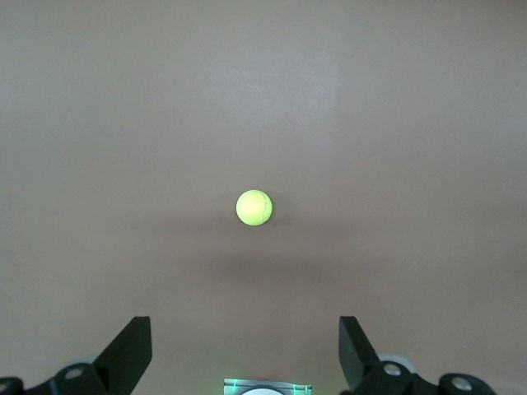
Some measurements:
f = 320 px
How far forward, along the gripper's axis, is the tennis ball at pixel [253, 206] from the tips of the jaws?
0.409m.

